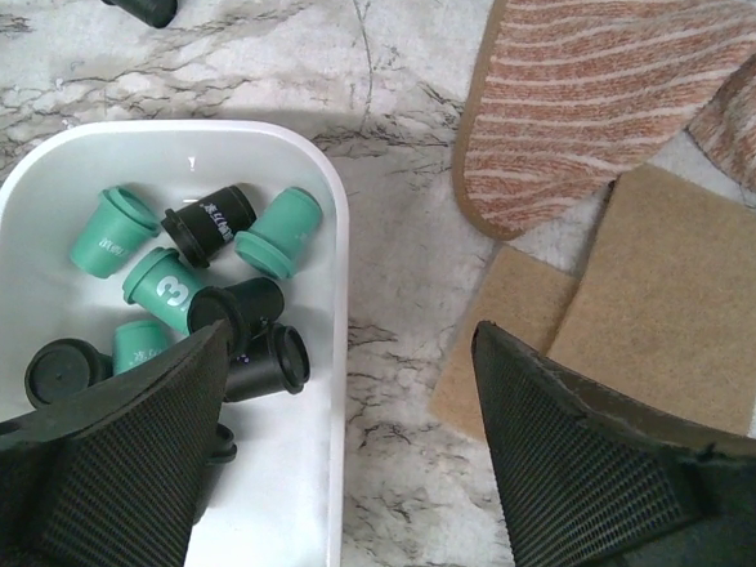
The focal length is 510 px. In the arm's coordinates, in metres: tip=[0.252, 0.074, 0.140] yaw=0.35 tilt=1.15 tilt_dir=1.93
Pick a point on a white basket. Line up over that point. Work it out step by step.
White basket: at (271, 522)
Going straight down, the gripper lands at: (351, 362)
Offset right in the picture ≈ -0.045 m
Offset up in the picture ≈ -0.074 m
Picture right, in the arm's axes = (cos(yaw), sin(yaw)) = (cos(0.35), sin(0.35)) = (0.939, 0.343)
Picture up, in the arm's axes = (-sin(yaw), cos(yaw)) = (-0.343, 0.939)
Move = offset right × picture right + offset up × picture up = -0.045 × (0.939, 0.343) + (-0.074) × (-0.343, 0.939) = (-0.017, -0.085) m
Goal = tip + move = (0.252, 0.074) + (-0.017, -0.085) = (0.235, -0.011) m
Distance to move = √((-0.017)² + (-0.085)²) = 0.087 m
Lined up already (within 0.02 m)? 0.087 ≥ 0.02, so no
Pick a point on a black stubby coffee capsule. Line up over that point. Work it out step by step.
Black stubby coffee capsule: at (205, 226)
Going straight down, the gripper lands at: (351, 362)
Offset right in the picture ≈ -0.076 m
Offset up in the picture ≈ 0.072 m
Picture right, in the arm's axes = (cos(yaw), sin(yaw)) = (cos(0.35), sin(0.35)) = (0.939, 0.343)
Picture up, in the arm's axes = (-sin(yaw), cos(yaw)) = (-0.343, 0.939)
Move = offset right × picture right + offset up × picture up = -0.076 × (0.939, 0.343) + 0.072 × (-0.343, 0.939) = (-0.096, 0.042) m
Goal = tip + move = (0.252, 0.074) + (-0.096, 0.042) = (0.156, 0.116) m
Distance to move = √((-0.096)² + 0.042²) = 0.105 m
Lined up already (within 0.02 m)? 0.105 ≥ 0.02, so no
